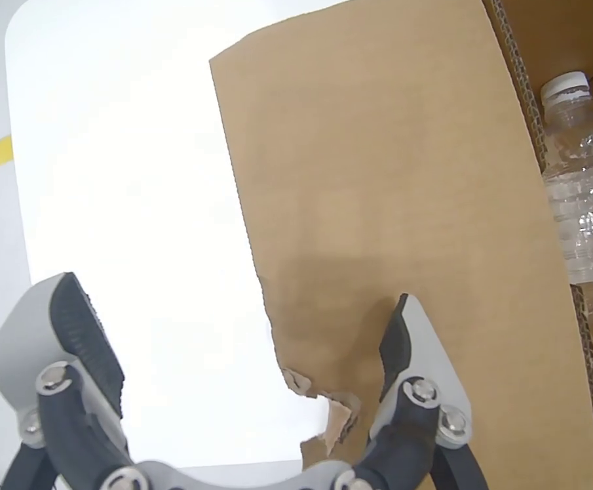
Relative to the camera, the point at [322, 36] sits at a depth of 15.0 centimetres.
Subtracting the depth of the point at [174, 443] from that of the point at [103, 44] gives 6.2 centimetres.
The distance between the lens and the point at [478, 42] is 14.9 centimetres.
From the lens, the point at [352, 90] is about 14.7 centimetres away.
Relative to the camera, the point at [498, 304] sits at a depth of 13.8 centimetres.
Looking through the camera, the point at [323, 326] is about 14.2 centimetres away.
